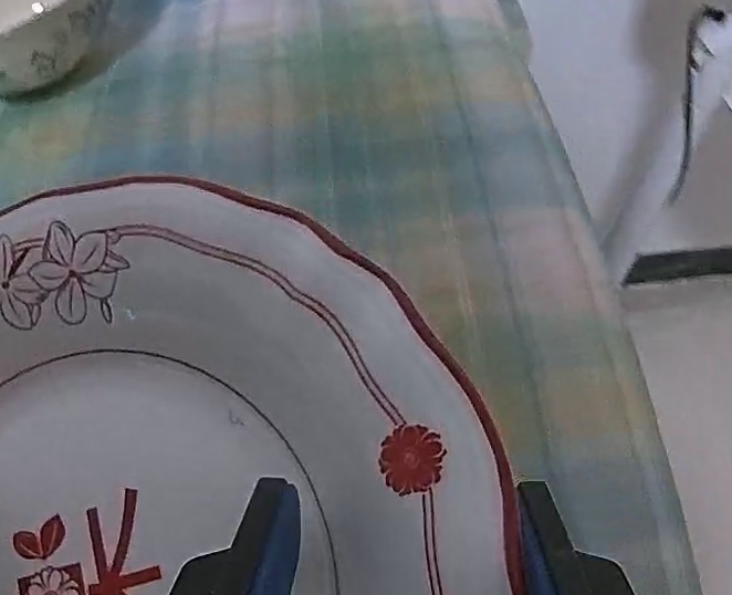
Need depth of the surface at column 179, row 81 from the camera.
The camera is 35.5 centimeters from the surface at column 179, row 81.
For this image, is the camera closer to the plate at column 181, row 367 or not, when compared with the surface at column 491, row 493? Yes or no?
no
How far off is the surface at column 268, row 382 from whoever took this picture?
Its depth is about 13.7 centimeters.
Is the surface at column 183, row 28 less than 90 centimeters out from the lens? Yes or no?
yes
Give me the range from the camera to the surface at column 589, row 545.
The camera is 21.7 centimeters from the surface at column 589, row 545.
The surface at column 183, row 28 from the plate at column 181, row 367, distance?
That's roughly 30.3 centimeters.
